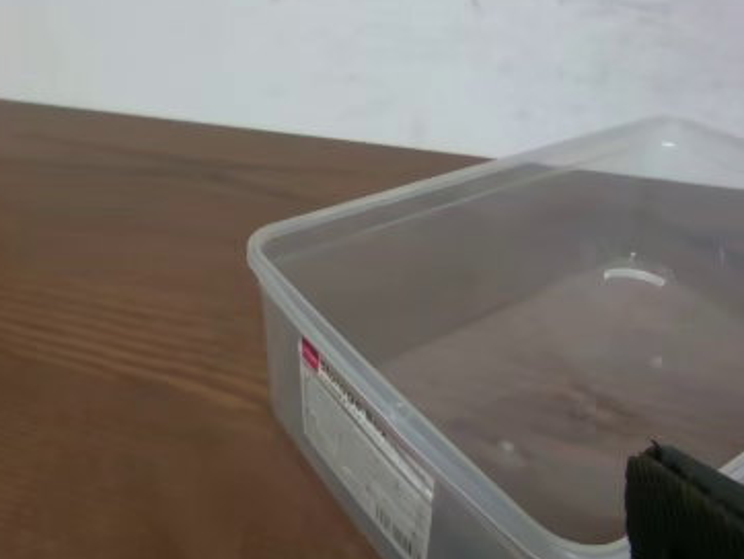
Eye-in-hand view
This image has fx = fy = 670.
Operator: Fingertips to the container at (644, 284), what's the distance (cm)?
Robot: 41.5 centimetres.
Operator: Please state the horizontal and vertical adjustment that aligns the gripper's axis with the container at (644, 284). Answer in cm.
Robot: Right by 22.6 centimetres, down by 14.6 centimetres.
